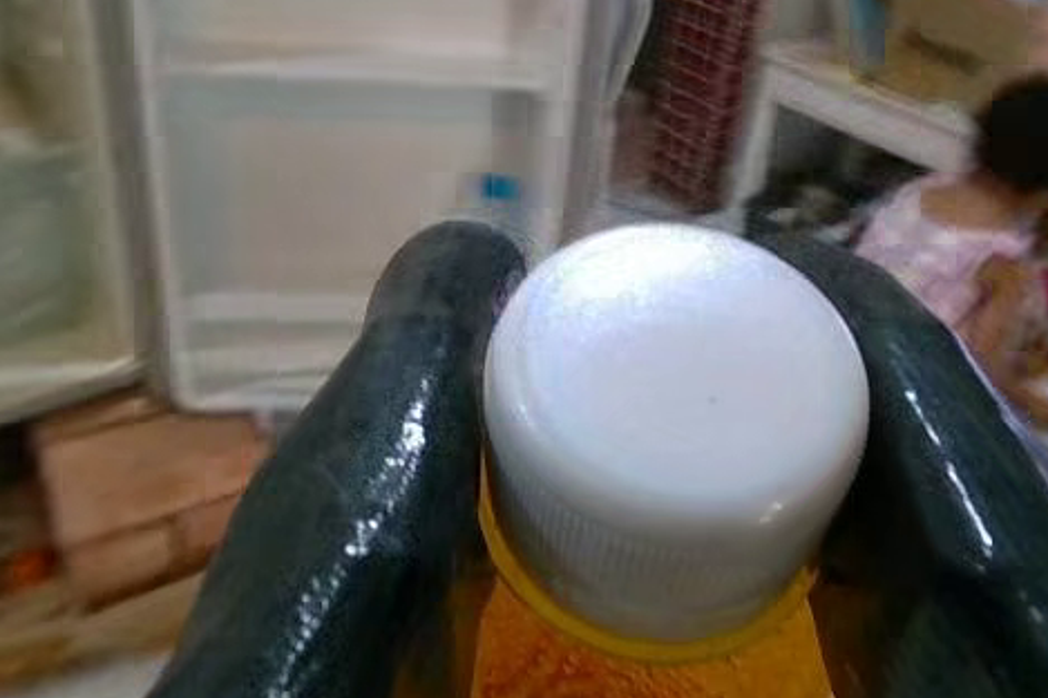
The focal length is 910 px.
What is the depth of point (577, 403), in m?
0.064
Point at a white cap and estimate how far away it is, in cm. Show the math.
Location: (675, 383)
Opposite edges: (570, 613), (752, 247)
Span in the image = √((752 − 570)² + (613 − 247)²) = 409 px
Real span ≈ 3.2 cm
Distance from the camera = focal length × real span ÷ span in the image = 910 × 3.2 ÷ 409 = 7.1 cm
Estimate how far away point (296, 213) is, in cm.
86.2
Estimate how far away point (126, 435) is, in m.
0.933
